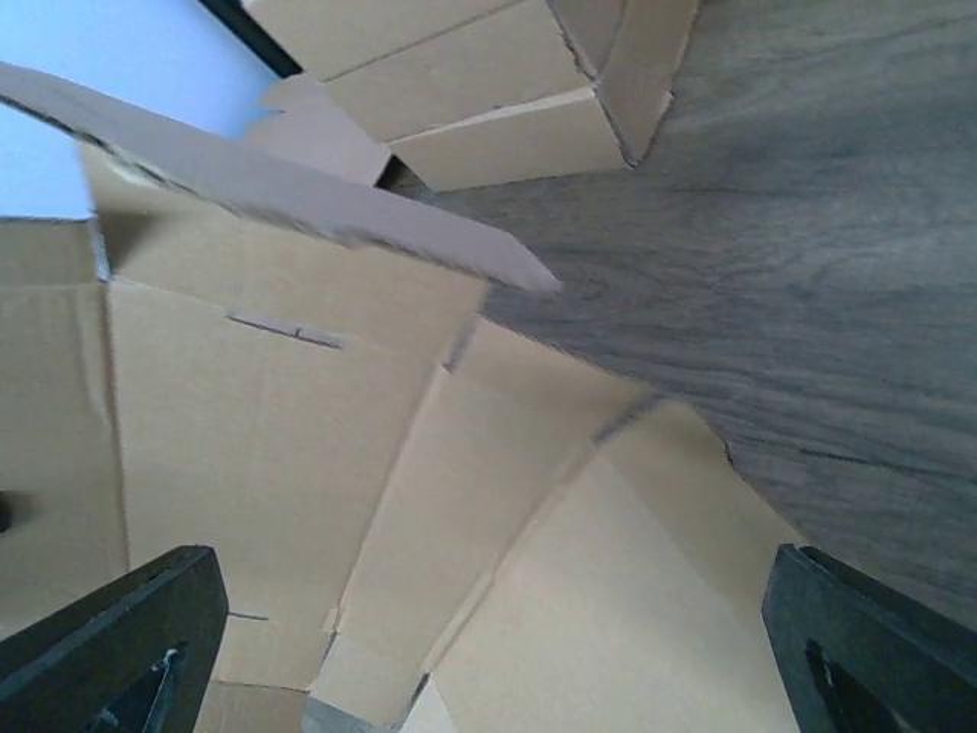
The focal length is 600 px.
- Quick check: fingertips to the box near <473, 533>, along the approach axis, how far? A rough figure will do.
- Roughly 9 centimeters.
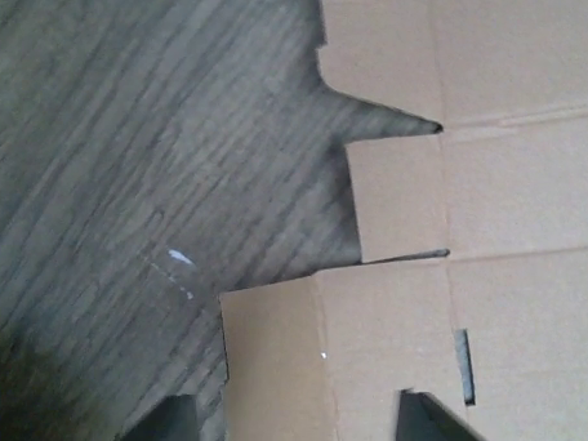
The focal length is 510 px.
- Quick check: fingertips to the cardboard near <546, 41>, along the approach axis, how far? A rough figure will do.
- Roughly 14 centimeters.
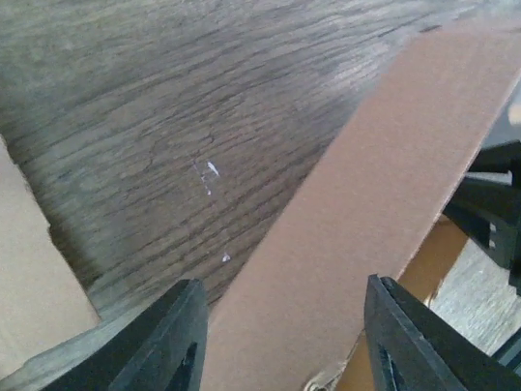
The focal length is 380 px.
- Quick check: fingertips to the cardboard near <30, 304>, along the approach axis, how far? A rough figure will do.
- Roughly 9 centimeters.
